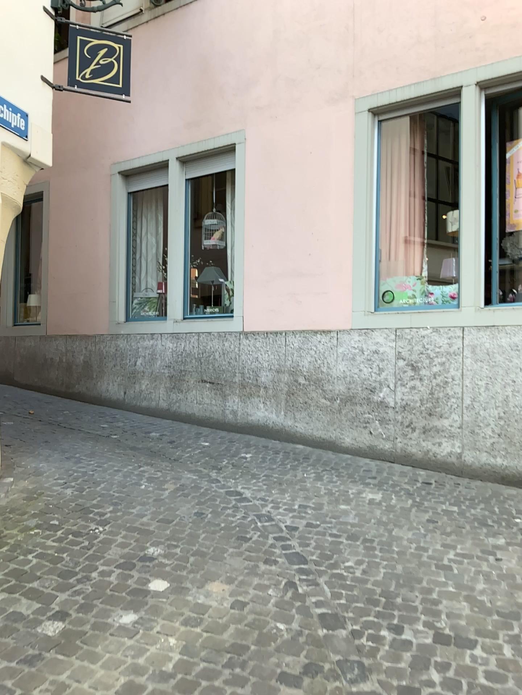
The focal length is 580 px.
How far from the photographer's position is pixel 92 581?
9.28 ft

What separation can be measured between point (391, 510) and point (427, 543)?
0.59 m

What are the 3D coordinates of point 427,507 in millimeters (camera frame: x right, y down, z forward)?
(1159, 1143, 4102)

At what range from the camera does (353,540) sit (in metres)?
3.48

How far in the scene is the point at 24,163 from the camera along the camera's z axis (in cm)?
434

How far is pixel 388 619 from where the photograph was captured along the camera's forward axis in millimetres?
2588

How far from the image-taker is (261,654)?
2307 mm

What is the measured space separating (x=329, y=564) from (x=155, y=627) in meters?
1.06

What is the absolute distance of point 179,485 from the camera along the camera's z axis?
14.2 feet

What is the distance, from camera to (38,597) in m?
2.67

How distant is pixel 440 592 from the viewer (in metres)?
2.84

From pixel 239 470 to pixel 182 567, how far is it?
1877mm

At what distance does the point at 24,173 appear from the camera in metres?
4.34

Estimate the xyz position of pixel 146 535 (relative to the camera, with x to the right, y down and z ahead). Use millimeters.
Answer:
(-676, 1113, 3420)

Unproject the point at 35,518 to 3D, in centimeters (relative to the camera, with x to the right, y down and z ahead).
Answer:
(-139, 106, 358)
